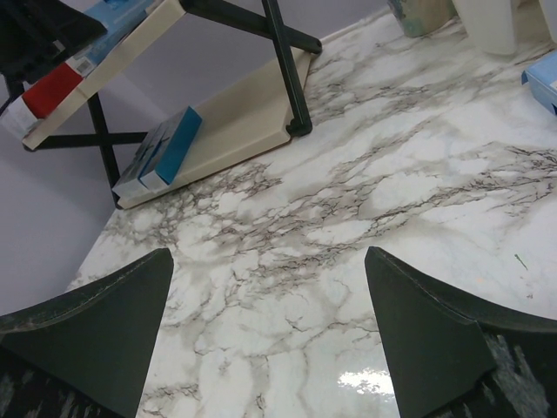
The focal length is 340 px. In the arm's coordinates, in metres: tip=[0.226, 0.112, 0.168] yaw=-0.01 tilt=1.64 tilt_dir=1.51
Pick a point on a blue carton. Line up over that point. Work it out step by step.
Blue carton: at (540, 74)
Where the gripper would land: (405, 365)
Error right in the picture ~ 0.176 m
Error up in the picture ~ 0.172 m
Picture right, in the arm's axes = (cos(yaw), sin(yaw)) = (cos(-0.01), sin(-0.01)) = (1.000, -0.010)
Picture up, in the arm's axes = (-sin(yaw), cos(yaw)) = (0.010, 1.000)
Move = error right * picture right + error up * picture up = 0.176 * (1.000, -0.010) + 0.172 * (0.010, 1.000) = (0.178, 0.170) m
Goal = tip + move = (0.226, 0.112) + (0.178, 0.170) = (0.404, 0.282) m
Distance to move = sqrt(0.178**2 + 0.170**2) = 0.246 m
Lined up to begin with (within 0.02 m)? 0.246 >= 0.02, so no
